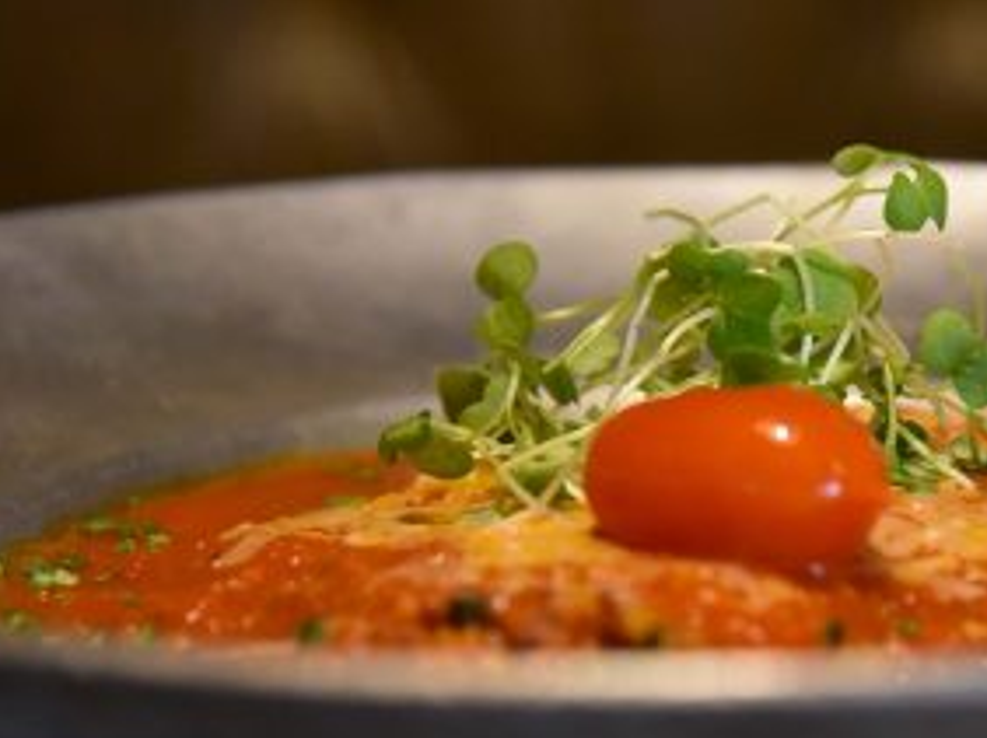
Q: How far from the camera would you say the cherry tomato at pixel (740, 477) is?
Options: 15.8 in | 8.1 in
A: 15.8 in
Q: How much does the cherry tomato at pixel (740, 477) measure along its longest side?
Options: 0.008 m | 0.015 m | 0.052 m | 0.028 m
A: 0.028 m
